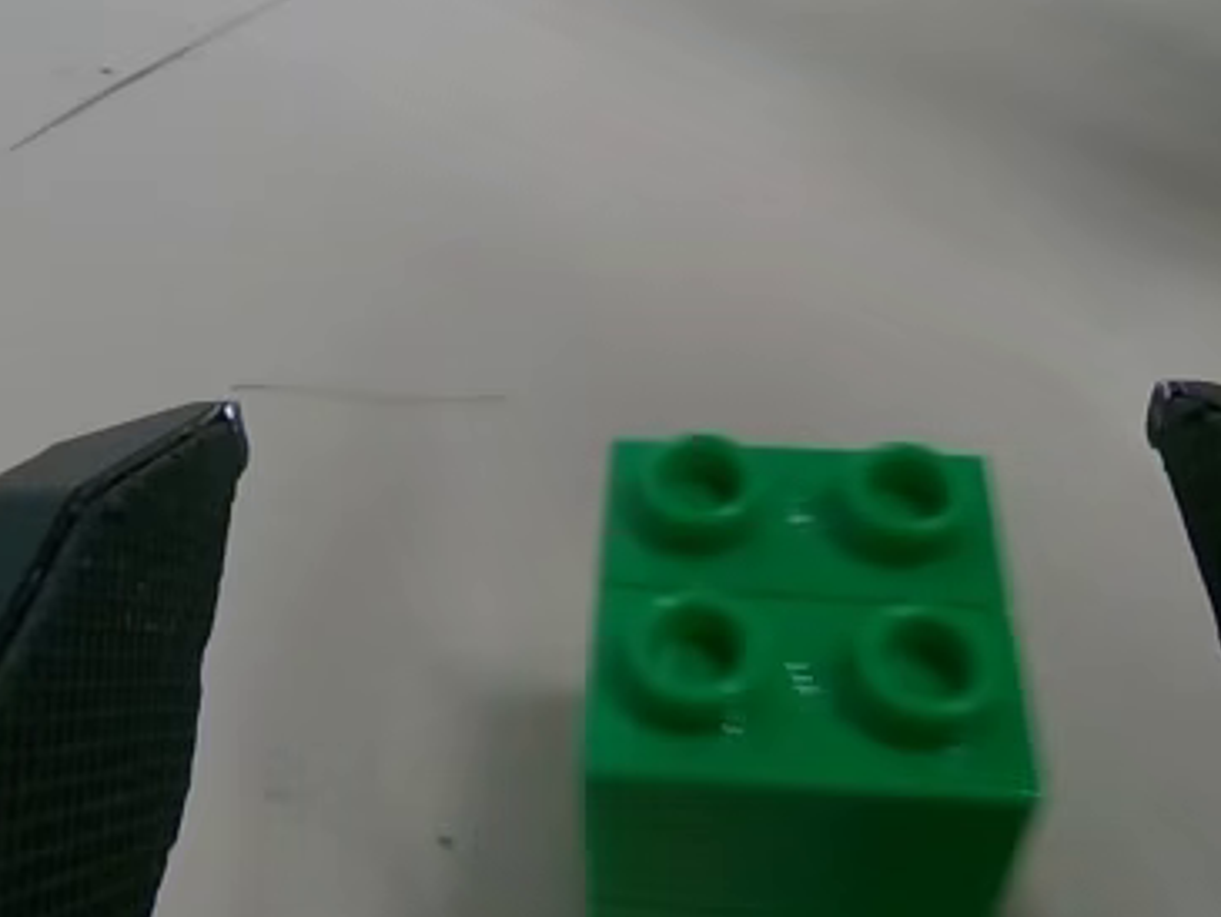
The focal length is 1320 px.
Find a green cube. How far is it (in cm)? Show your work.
Pixel: (801, 721)
Opposite edges: (582, 714), (1036, 742)
Apparent size = √((1036 − 582)² + (742 − 714)²) = 455 px
Physical size ≈ 3.1 cm
Depth = focal length × physical size ÷ apparent size = 1320 × 3.1 ÷ 455 = 9.0 cm
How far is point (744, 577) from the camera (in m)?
0.10
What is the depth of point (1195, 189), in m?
0.19
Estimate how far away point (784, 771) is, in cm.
9.0
